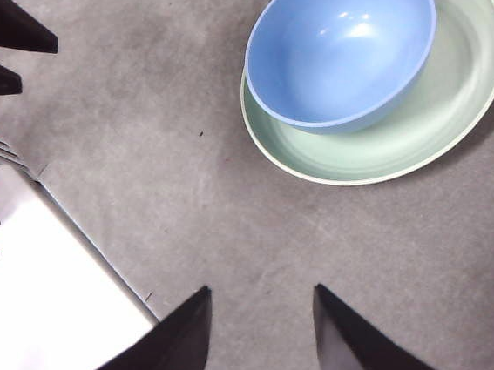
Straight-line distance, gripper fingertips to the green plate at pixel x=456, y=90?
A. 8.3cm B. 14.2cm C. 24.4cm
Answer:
C
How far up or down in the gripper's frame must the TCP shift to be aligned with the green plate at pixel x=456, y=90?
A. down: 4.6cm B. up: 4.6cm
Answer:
B
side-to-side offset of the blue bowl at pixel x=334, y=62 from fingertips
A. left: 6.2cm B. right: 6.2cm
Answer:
B
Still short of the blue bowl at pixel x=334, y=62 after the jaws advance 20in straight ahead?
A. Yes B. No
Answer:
B
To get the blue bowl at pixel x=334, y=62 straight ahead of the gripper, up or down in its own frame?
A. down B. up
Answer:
B
